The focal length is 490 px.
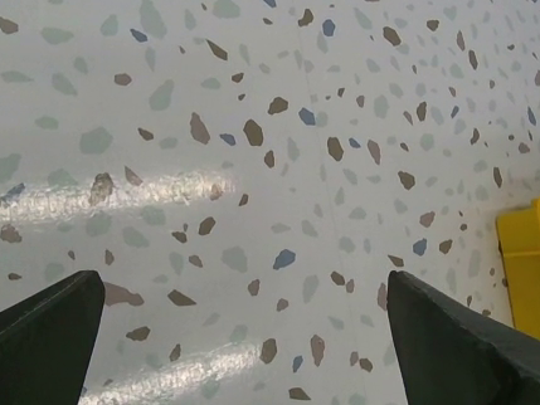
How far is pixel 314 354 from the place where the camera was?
337 millimetres

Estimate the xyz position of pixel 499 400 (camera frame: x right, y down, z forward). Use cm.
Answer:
(3.7, 3.2, 7.9)

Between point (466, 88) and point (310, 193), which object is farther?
point (466, 88)

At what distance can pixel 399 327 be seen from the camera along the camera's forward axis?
13.5cm

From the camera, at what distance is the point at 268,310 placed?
0.32 metres

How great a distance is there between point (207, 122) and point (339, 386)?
0.20 metres

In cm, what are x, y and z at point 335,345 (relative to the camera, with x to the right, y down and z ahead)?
(4.6, 10.1, 34.8)

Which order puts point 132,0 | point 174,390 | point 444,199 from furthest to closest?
point 444,199, point 132,0, point 174,390

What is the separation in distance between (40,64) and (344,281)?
24.3 cm

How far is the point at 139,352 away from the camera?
27.6cm

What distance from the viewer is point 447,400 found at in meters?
0.10

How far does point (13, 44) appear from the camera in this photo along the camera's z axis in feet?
0.87

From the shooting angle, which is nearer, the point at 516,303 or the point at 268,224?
the point at 268,224

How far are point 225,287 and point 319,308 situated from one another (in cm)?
7.5

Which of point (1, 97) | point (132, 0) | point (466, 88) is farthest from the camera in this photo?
point (466, 88)

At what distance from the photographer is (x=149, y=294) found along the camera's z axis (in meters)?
0.28

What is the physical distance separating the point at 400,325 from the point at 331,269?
223 millimetres

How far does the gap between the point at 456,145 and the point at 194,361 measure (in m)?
0.31

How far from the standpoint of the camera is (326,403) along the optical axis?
33.7 centimetres

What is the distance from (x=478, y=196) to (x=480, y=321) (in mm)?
390

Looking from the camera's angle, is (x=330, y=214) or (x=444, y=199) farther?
(x=444, y=199)

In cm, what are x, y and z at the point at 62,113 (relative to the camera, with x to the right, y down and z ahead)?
(-11.6, -5.0, 27.3)

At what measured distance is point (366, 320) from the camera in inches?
14.43
